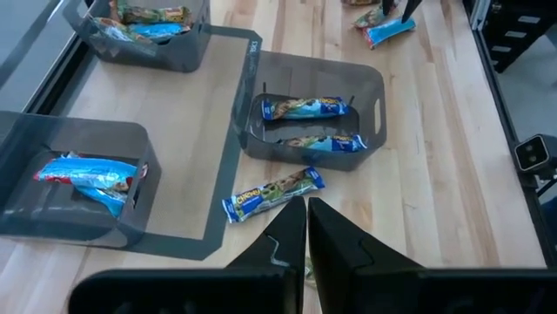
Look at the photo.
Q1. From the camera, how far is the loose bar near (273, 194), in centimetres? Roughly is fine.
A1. 37 cm

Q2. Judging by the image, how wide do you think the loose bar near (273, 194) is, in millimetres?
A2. 31 mm

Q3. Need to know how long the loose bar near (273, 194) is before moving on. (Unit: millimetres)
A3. 135 mm

